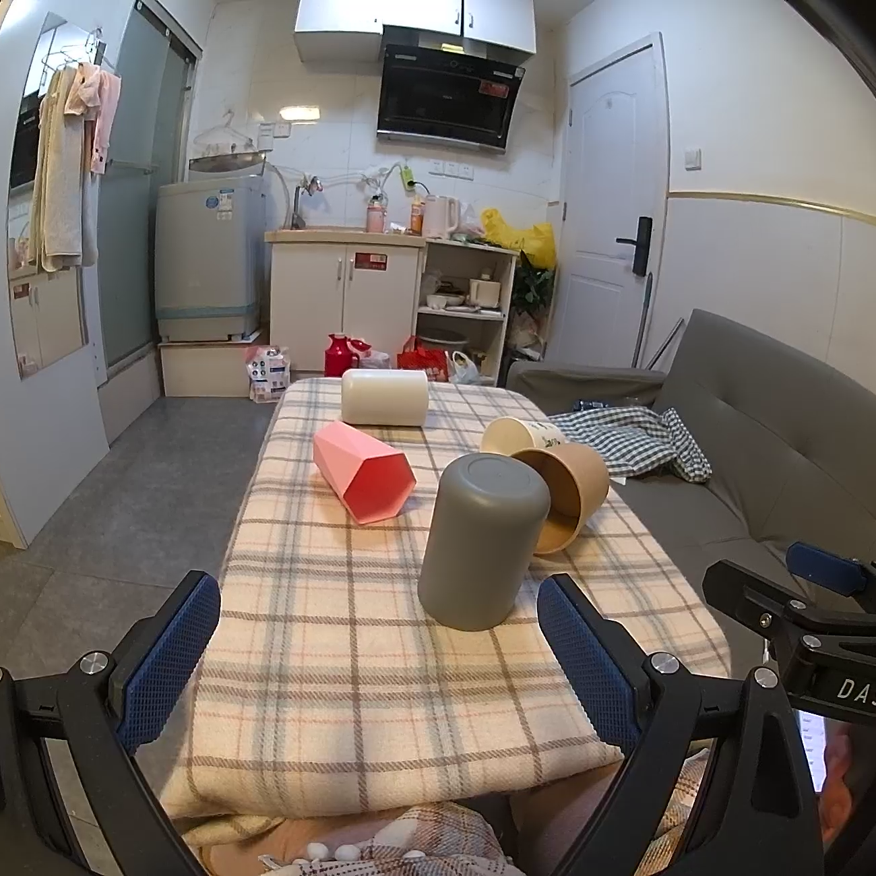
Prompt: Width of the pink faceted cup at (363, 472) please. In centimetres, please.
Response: around 5.8 centimetres

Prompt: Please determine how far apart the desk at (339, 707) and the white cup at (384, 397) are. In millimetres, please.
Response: around 358 millimetres

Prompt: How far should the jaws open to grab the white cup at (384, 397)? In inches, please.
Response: around 2.7 inches

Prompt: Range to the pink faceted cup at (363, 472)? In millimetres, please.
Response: around 323 millimetres

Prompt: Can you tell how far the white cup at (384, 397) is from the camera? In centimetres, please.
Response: around 48.6 centimetres

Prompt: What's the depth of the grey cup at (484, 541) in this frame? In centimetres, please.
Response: around 22.1 centimetres

